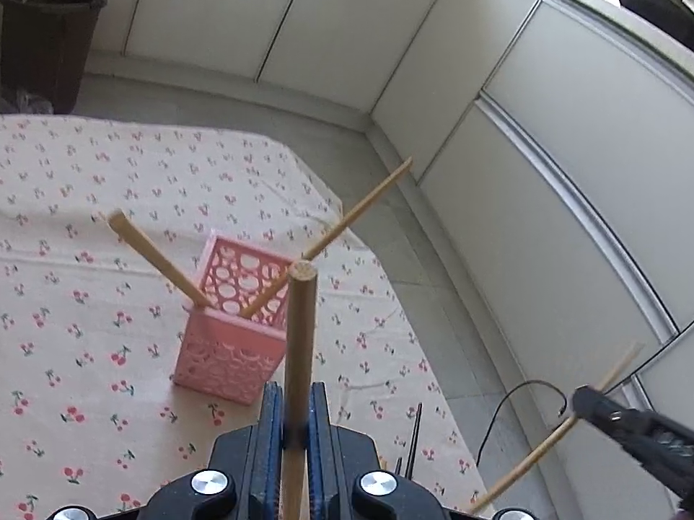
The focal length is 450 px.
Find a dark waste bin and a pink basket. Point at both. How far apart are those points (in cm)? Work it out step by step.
Dark waste bin: pixel (50, 20), depth: about 68.6 cm
Pink basket: pixel (226, 358), depth: about 30.5 cm
Gap across the image: about 74.9 cm
Depth gap = 68.6 - 30.5 = 38.1 cm
Distance = sqrt(gap across the image^2 + depth gap^2) = sqrt(74.9^2 + 38.1^2) = 84.0 cm
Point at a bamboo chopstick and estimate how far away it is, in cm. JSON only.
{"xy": [267, 293], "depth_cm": 32.2}
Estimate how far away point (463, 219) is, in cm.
101.8
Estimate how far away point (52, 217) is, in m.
0.382
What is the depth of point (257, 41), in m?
1.126
